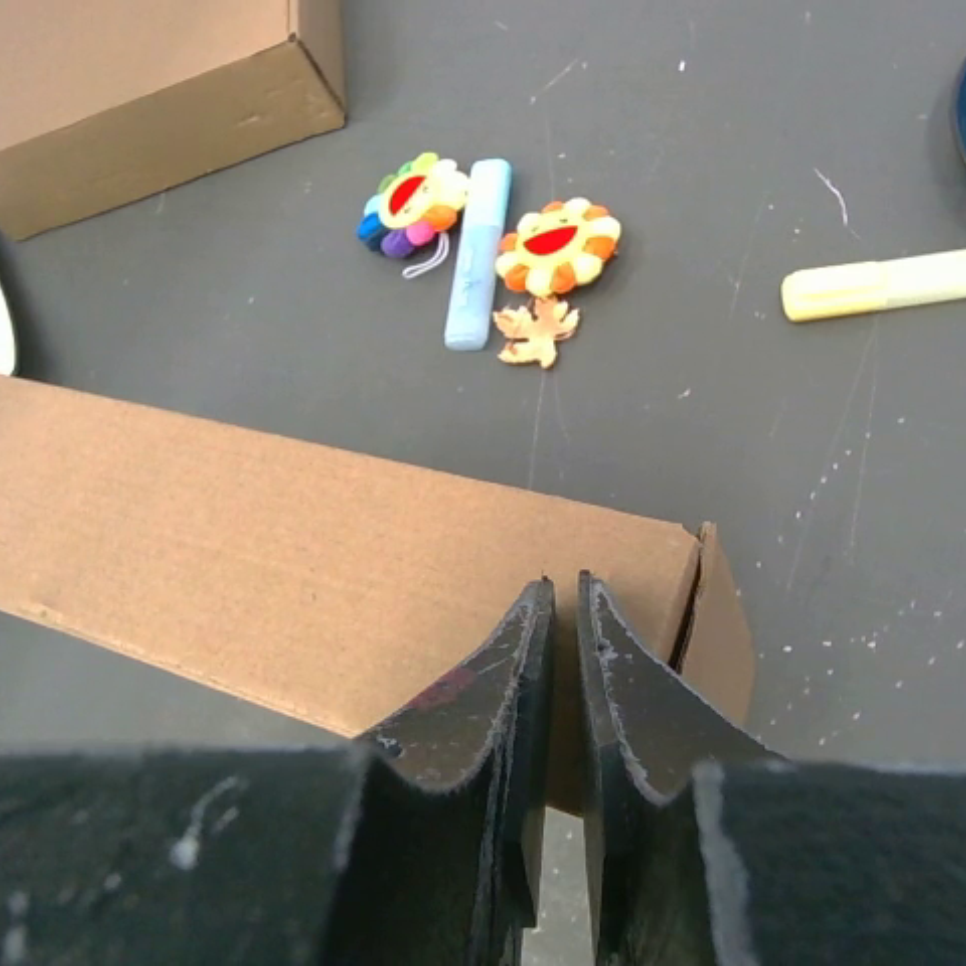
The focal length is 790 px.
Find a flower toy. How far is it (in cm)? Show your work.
Location: (560, 242)
Edge pixels: (501, 360), (582, 198)
Apparent size = sqrt((582 - 501)^2 + (360 - 198)^2) = 181 px
Real size ≈ 10.0 cm
Depth = focal length * real size / apparent size = 790 * 10.0 / 181 = 43.6 cm
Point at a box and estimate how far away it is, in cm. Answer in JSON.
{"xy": [91, 105], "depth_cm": 48.6}
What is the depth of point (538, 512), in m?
0.166
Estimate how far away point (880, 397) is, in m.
0.355
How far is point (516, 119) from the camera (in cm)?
47.9
